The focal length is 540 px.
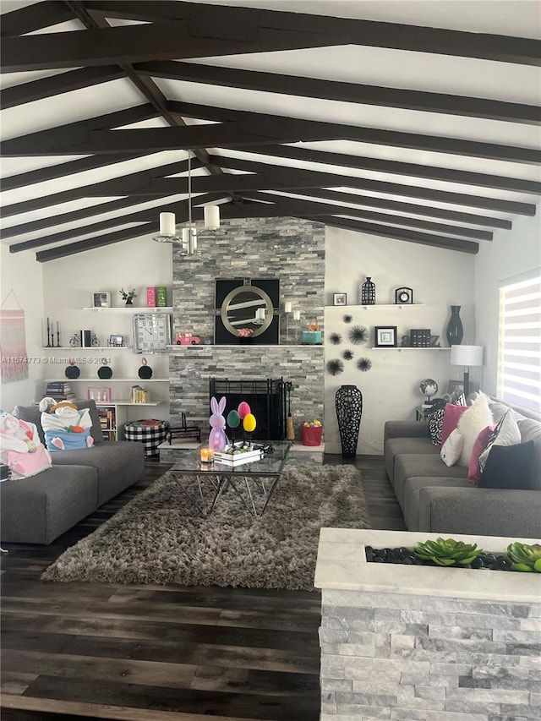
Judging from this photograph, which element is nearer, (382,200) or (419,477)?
(419,477)

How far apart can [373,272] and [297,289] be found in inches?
40.9

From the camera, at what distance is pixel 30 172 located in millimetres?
4742

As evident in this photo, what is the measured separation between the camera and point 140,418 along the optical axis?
761 cm

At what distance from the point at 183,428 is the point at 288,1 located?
5192 millimetres

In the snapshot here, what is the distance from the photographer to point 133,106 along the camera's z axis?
4.11 metres

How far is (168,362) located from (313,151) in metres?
3.85

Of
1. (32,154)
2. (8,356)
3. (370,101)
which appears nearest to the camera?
(370,101)

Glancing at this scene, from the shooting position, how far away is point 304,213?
630 centimetres

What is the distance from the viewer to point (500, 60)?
2.45 m

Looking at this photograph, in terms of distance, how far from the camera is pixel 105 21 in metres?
3.03

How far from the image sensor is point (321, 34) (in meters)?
2.56

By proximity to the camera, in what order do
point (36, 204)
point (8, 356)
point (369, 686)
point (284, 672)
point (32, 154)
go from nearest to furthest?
point (369, 686), point (284, 672), point (32, 154), point (36, 204), point (8, 356)

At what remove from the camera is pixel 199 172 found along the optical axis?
5758 millimetres

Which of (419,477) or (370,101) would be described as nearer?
(370,101)

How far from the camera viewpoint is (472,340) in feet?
22.4

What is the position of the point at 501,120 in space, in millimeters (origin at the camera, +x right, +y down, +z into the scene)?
(1291, -1341, 3020)

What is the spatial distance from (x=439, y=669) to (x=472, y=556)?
0.43m

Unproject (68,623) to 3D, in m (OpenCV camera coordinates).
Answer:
(-1.11, 1.45, 2.97)

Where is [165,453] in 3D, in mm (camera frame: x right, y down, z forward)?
(-1306, 1154, 6711)

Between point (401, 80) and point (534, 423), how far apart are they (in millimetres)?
2456

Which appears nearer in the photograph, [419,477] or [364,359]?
[419,477]

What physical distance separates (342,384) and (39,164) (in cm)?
434
